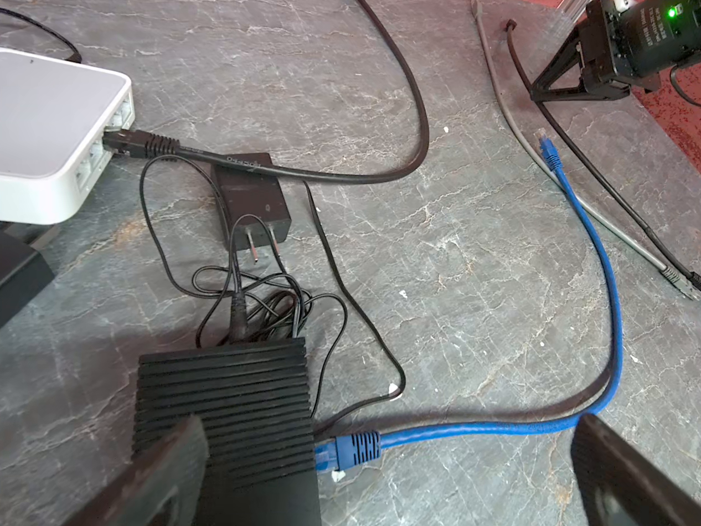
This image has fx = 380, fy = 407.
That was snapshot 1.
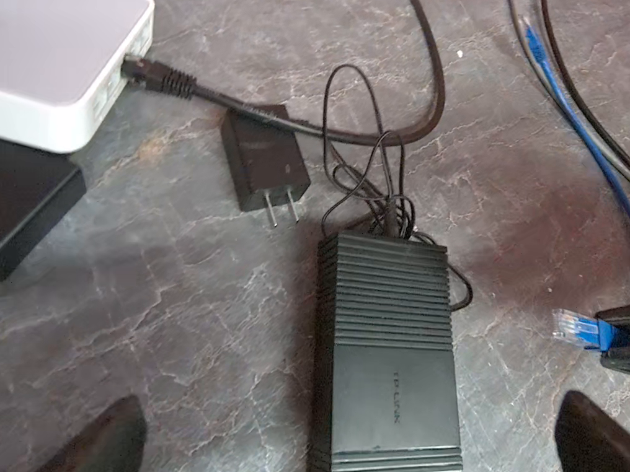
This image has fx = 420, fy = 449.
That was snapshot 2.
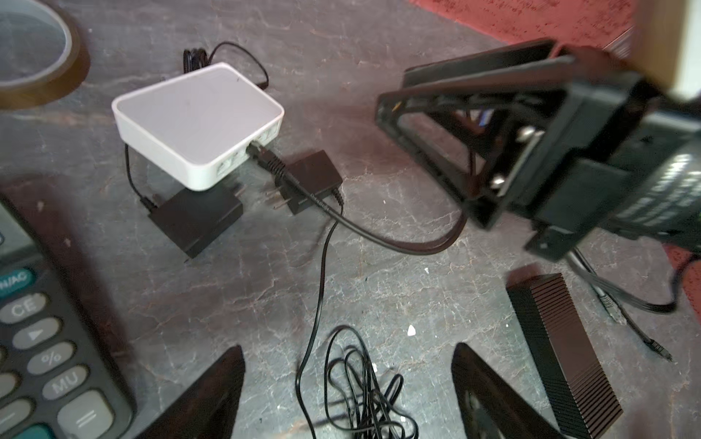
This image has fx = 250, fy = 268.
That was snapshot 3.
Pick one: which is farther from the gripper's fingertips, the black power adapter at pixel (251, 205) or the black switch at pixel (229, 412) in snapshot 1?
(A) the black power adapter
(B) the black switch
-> A
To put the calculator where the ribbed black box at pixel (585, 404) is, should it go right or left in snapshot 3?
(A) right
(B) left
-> A
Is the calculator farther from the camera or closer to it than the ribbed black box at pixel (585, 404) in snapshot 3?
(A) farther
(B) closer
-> B
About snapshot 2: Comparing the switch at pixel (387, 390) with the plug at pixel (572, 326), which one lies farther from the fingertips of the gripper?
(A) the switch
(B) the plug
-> B
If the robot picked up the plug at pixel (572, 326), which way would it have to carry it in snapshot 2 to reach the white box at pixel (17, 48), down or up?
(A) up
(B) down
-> A
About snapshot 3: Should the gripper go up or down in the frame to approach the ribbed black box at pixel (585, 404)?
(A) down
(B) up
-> A
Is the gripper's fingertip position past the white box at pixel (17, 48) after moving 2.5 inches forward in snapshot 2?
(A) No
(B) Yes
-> A
